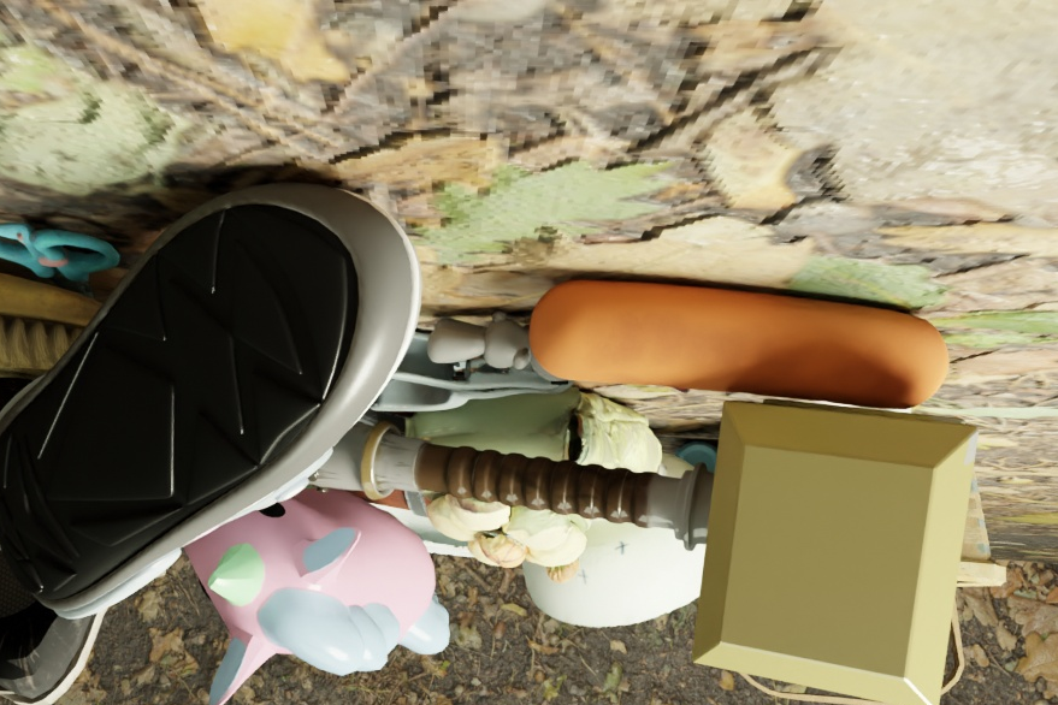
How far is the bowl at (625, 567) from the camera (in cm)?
78.1
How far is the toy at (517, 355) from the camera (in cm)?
48.0
